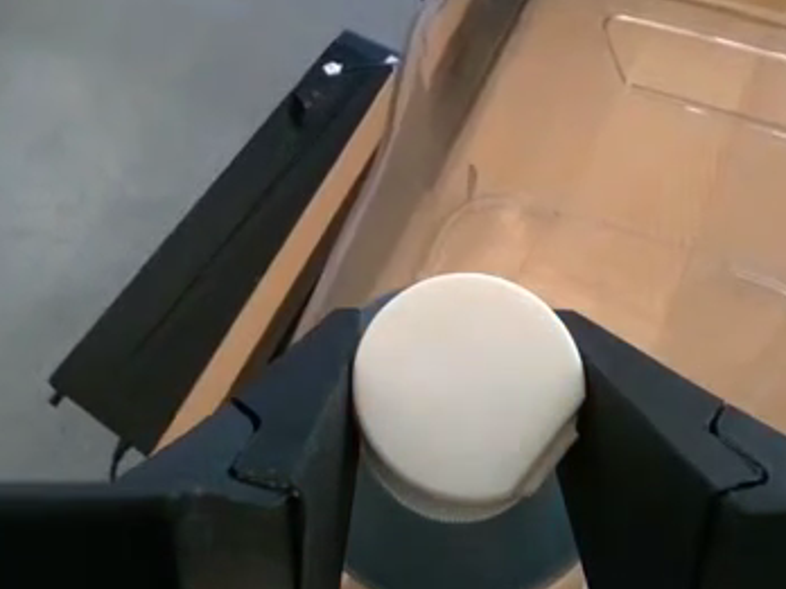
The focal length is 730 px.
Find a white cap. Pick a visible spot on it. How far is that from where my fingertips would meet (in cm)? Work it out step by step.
Where the fingertips would meet: pixel (449, 342), depth ≈ 11.0 cm
White cap: pixel (468, 362), depth ≈ 8.5 cm
Forward = object depth − fingertip depth = 8.5 − 11.0 = -2.5 cm
Right of the fingertips ≈ 0.0 cm
Down from the fingertips ≈ -0.2 cm
Total distance = √(forward² + right² + down²) = √((-2.5)² + 0.0² + (-0.2)²) = 2.5 cm
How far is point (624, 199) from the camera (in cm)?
28.0
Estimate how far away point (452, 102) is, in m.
0.29
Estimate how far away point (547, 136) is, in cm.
29.4
